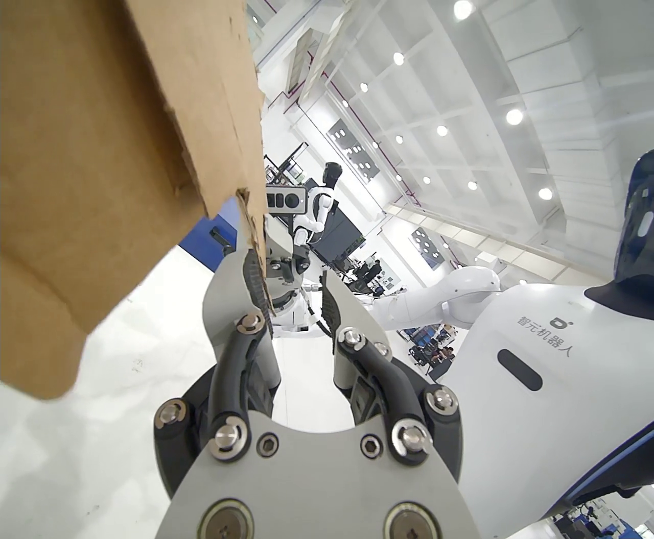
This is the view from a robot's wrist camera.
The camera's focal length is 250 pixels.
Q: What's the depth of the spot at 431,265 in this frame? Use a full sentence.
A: The camera's distance to the spot at 431,265 comes out to 7.39 m.
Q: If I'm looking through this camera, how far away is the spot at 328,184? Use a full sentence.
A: The distance from the camera to the spot at 328,184 is 2.57 m.
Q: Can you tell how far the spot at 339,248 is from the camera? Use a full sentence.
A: The camera's distance to the spot at 339,248 comes out to 6.10 m.
